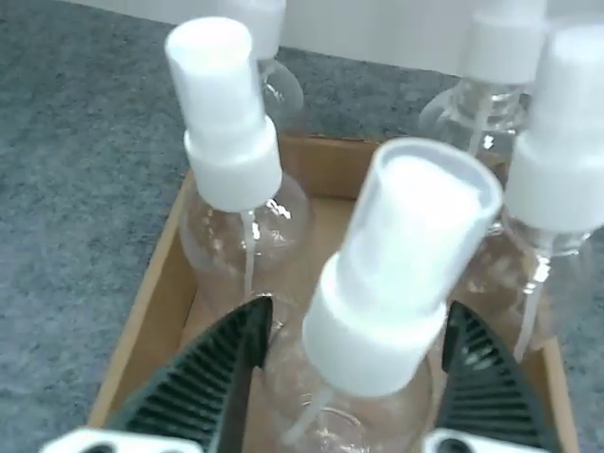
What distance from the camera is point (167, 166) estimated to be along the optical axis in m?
0.264

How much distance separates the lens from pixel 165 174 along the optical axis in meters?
0.259

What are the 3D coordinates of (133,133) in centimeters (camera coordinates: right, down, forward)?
(-10.9, -6.0, 28.1)

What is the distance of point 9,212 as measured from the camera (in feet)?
0.801

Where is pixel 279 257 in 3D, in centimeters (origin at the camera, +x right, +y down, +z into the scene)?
(-0.7, 0.9, 12.9)

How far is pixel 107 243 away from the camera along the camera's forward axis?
23.1cm

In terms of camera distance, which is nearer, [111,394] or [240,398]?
[240,398]

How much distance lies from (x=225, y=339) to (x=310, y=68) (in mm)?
264

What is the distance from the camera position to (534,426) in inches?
3.11

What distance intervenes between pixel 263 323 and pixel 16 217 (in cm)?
20.1

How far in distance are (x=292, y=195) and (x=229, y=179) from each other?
0.088 feet

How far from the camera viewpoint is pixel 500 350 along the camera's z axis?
99mm

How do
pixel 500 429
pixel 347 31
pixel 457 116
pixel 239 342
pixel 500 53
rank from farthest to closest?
pixel 347 31, pixel 457 116, pixel 500 53, pixel 239 342, pixel 500 429

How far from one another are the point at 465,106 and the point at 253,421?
14.5cm

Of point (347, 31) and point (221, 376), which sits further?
point (347, 31)

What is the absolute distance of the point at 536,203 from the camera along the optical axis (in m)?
0.099

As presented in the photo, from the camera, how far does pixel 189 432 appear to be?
7.7cm

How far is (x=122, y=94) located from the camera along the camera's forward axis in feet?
1.000

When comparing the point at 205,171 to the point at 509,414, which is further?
the point at 205,171

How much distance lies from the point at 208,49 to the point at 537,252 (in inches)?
3.67

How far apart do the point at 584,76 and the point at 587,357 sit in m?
0.157

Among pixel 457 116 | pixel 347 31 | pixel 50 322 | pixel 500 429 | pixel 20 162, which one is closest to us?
pixel 500 429

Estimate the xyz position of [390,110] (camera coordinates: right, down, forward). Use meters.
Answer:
(0.060, -0.078, 0.290)
